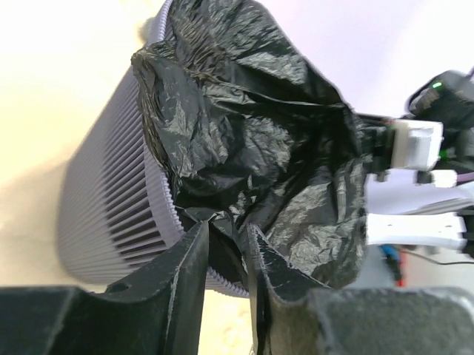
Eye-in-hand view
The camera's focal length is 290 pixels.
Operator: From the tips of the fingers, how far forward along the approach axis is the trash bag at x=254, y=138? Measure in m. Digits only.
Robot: 0.082
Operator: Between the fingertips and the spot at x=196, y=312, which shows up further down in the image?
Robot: the spot at x=196, y=312
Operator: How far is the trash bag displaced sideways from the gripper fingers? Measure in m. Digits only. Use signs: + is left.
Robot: -0.018
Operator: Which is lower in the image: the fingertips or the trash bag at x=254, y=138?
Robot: the fingertips
